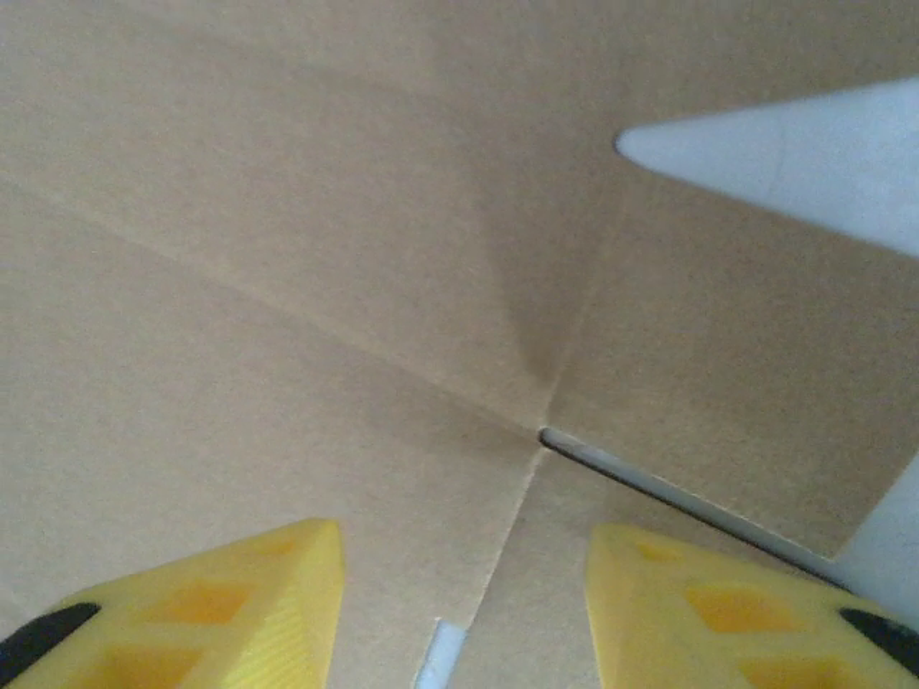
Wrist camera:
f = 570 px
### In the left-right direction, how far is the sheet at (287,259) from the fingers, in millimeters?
34 left

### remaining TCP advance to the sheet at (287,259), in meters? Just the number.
0.036

